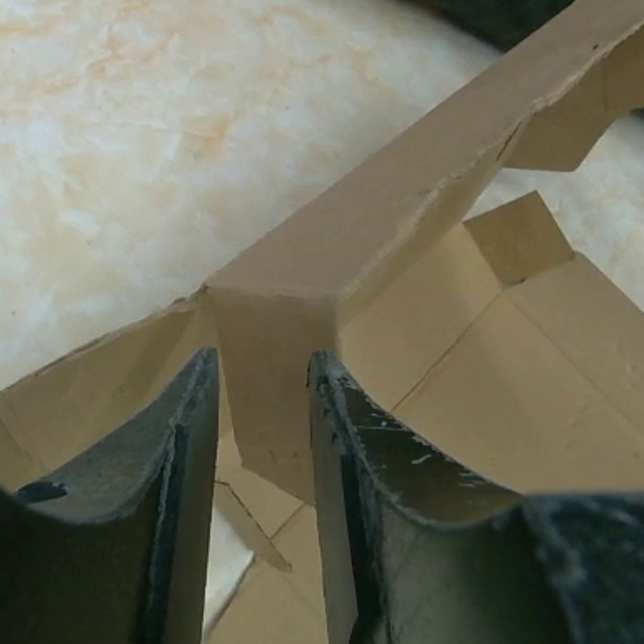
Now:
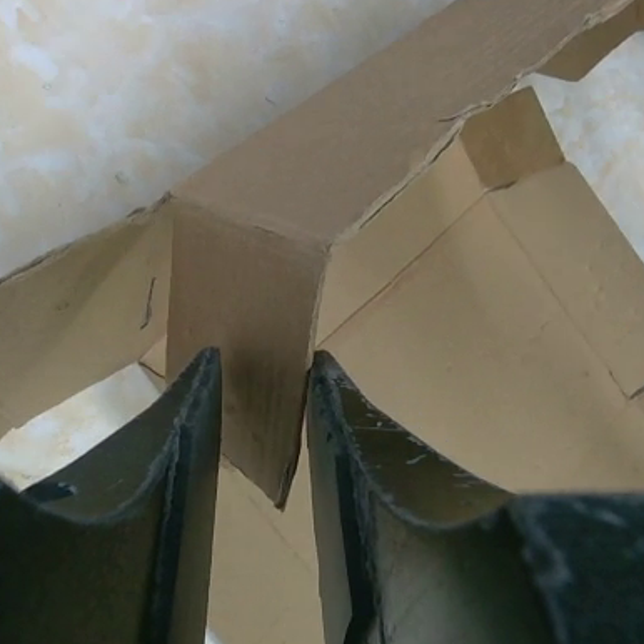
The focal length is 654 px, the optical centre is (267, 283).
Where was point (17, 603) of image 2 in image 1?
on the gripper
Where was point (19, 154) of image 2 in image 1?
[69, 300]
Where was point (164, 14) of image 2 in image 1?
[186, 172]
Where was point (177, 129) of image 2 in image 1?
[205, 266]
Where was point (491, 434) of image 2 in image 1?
hidden
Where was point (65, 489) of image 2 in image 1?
on the gripper
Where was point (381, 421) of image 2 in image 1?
on the gripper
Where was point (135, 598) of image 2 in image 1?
on the gripper
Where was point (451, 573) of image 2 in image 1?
on the gripper
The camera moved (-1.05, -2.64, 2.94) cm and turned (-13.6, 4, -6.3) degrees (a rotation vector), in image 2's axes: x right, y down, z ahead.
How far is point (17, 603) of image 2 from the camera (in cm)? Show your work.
In image 1: it moves with the camera, so can't triangulate
Depth by eye ≈ 3.8 cm
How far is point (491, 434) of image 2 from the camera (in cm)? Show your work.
In image 1: hidden, so can't triangulate
Depth by eye ≈ 40.5 cm
